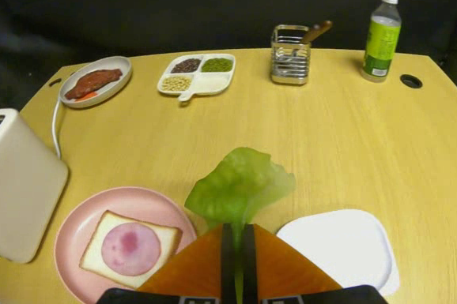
Query: is the metal holder at <288, 51> thinner than 4.7 cm across
Options: No | Yes
Result: No
Query: Which is nearer to the camera, would you say: the bread slice at <169, 235> or the green-labelled bottle at <383, 26>?
Options: the green-labelled bottle | the bread slice
Result: the bread slice
Query: What depth would a depth sensor at the camera report for the metal holder at <288, 51>?
Options: 97.0 cm | 46.8 cm
Result: 46.8 cm
Query: The pink plate at <137, 204> — depth?
Options: 79.6 cm | 30.7 cm | 49.4 cm
Result: 30.7 cm
